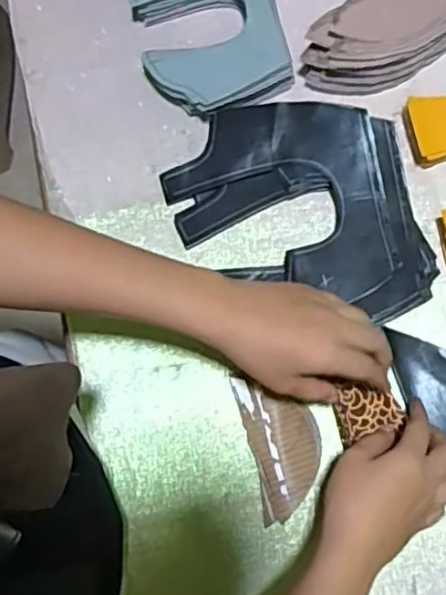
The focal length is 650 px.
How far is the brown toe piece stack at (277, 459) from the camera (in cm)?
51.4
